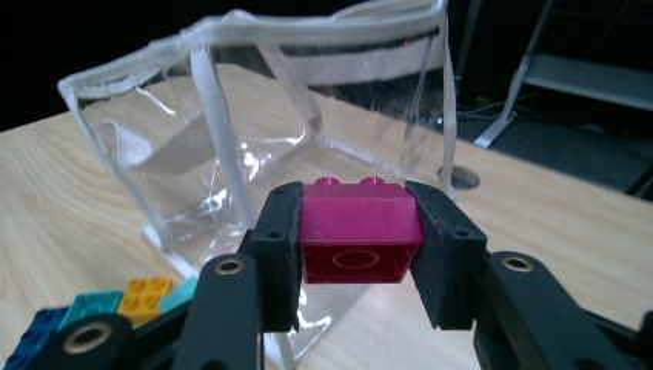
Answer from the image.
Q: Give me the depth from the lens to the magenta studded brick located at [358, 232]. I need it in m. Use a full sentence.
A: The distance between the lens and the magenta studded brick located at [358, 232] is 0.084 m.
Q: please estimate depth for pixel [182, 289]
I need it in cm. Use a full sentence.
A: The estimated depth of pixel [182, 289] from the camera is 24.0 cm.
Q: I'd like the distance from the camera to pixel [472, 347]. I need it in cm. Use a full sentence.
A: Pixel [472, 347] appears at a camera distance of 24.0 cm.
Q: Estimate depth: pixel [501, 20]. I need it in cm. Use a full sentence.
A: The estimated depth of pixel [501, 20] from the camera is 170.7 cm.
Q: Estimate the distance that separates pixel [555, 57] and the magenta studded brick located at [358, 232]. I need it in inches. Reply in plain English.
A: Straight-line distance, pixel [555, 57] to the magenta studded brick located at [358, 232]: 76.5 in.
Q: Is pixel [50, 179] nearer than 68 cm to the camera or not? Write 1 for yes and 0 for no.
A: 1
